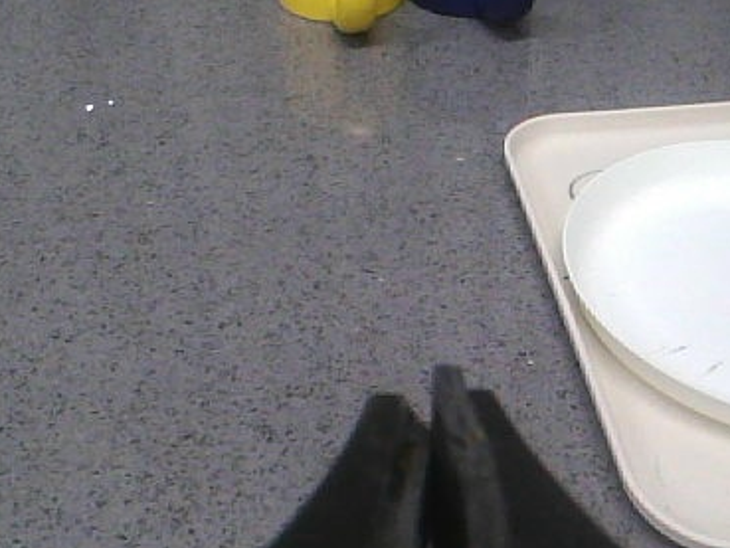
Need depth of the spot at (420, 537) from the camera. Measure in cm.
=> 10.5
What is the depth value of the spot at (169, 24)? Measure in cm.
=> 62.3
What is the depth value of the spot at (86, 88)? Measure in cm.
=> 56.0
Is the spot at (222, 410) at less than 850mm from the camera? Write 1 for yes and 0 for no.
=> 1
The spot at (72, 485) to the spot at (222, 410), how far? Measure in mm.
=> 56
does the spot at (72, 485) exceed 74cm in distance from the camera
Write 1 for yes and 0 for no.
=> 0
